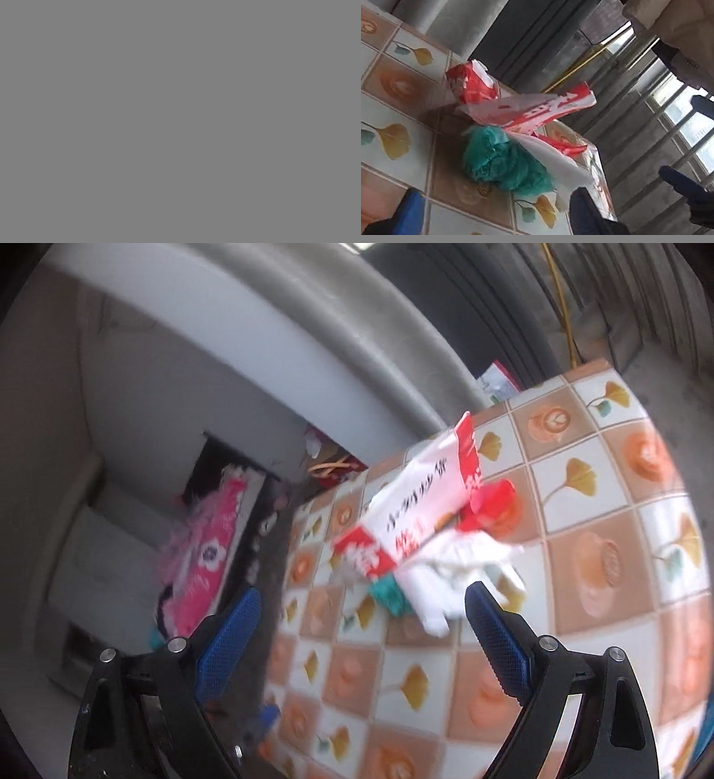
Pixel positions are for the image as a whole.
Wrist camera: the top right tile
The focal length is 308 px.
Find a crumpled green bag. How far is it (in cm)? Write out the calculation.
Location: (503, 160)
Endpoints: (500, 189), (517, 141)
Span in the image = sqrt((517 - 500)^2 + (189 - 141)^2) = 51 px
Physical span: about 5.7 cm
Depth = focal length * physical span / span in the image = 308 * 5.7 / 51 = 34.4 cm
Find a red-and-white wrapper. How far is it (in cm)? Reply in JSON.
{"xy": [533, 110], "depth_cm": 29.3}
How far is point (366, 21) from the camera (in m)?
0.418
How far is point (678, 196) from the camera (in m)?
1.012
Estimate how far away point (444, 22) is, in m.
0.862
